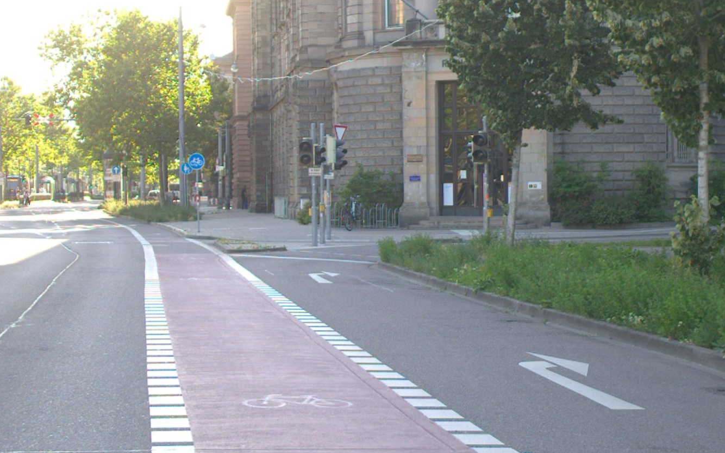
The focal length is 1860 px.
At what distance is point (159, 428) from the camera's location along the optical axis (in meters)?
11.8

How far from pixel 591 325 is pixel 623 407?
859 centimetres

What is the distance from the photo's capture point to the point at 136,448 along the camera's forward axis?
10.8 m

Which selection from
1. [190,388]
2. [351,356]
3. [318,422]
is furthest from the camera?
[351,356]

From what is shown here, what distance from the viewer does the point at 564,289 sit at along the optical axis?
24.4 metres

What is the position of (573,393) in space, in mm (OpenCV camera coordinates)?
(1631, 1285, 14390)

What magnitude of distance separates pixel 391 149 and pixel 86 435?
6067cm

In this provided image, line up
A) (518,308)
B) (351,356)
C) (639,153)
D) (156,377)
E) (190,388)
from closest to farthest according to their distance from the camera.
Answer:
1. (190,388)
2. (156,377)
3. (351,356)
4. (518,308)
5. (639,153)

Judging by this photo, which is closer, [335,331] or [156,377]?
[156,377]

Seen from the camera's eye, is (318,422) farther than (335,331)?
No

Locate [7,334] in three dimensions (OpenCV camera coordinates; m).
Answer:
(-3.69, 1.11, 19.40)

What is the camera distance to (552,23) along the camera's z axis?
123 feet

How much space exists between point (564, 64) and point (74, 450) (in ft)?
90.1

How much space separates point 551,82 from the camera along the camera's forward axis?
123 ft

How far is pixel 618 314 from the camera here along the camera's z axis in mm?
21493

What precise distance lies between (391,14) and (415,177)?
6.55 meters

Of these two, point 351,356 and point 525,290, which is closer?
point 351,356

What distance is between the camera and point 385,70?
72.0 m

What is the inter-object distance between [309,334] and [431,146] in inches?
1961

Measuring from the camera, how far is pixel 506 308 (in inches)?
1008

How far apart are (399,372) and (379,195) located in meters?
54.4

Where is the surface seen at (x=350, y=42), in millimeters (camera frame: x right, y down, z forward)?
(-519, -7804, 79260)

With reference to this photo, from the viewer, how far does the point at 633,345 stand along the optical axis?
64.5 ft
